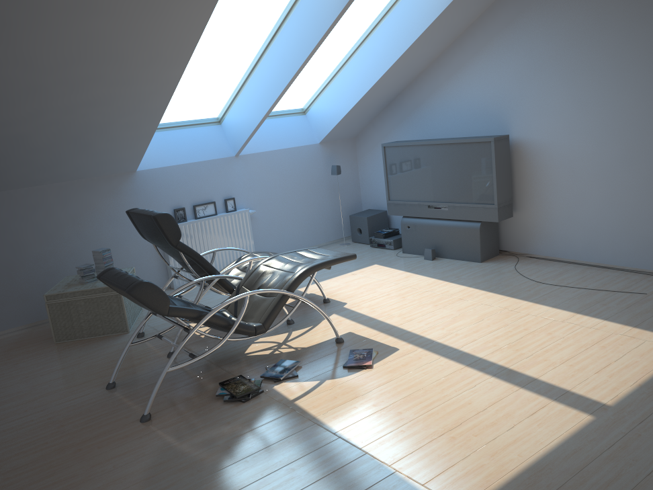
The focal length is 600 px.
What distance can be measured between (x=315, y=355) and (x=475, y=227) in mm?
2980

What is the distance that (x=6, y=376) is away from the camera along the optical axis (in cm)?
523

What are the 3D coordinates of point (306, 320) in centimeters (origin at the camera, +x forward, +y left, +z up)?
(574, 19, -73)

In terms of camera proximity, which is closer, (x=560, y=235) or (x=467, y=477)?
(x=467, y=477)

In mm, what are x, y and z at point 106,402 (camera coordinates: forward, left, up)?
(4477, 1649, -1178)

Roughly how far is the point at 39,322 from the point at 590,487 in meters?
5.83

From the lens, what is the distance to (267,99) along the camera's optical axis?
692 cm

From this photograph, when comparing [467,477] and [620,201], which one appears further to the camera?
[620,201]

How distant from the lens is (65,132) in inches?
224

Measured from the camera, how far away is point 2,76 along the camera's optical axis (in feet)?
15.0

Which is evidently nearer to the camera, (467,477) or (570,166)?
(467,477)

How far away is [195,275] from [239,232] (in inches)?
100

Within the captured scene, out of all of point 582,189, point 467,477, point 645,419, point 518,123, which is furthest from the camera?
point 518,123

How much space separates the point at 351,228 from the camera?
8.84 metres

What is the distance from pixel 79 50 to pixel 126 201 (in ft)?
8.72

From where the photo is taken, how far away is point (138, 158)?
6797mm

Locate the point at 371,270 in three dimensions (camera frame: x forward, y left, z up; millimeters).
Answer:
(7231, -543, -310)

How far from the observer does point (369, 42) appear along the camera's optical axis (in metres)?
7.35

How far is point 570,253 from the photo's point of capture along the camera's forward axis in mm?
6553

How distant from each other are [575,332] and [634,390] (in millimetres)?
1012

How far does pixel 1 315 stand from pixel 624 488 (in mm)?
6063

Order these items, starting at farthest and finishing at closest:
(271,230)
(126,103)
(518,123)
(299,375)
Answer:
(271,230)
(518,123)
(126,103)
(299,375)

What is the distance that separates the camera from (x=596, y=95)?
5.94 m
